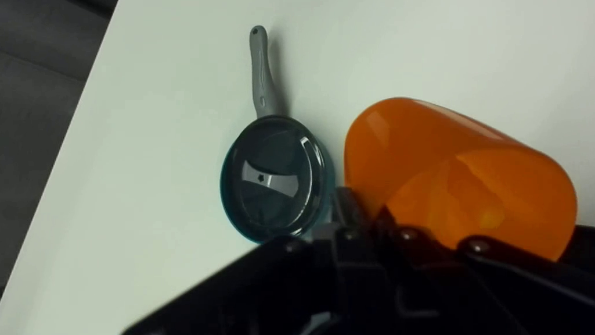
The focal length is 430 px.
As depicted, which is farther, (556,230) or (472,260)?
(556,230)

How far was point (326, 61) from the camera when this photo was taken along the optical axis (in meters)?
0.409

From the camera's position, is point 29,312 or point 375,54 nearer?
point 375,54

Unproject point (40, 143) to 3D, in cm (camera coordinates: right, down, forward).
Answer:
(-68.2, -6.4, 109.7)

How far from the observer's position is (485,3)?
13.83 inches

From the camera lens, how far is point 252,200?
400 millimetres

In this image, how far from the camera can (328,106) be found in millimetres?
402

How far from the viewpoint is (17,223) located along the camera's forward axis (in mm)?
1156

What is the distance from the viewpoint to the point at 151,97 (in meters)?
0.510

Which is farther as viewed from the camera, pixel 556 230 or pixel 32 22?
pixel 32 22

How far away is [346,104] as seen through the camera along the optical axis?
39.4cm

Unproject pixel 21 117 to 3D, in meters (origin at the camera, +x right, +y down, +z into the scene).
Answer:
(-0.682, -0.124, 1.018)

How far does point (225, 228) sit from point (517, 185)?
31.6 cm

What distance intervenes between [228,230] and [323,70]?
0.616 ft

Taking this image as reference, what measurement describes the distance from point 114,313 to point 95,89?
0.291 meters

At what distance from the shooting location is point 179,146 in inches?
18.94

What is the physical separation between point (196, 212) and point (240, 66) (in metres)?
0.166
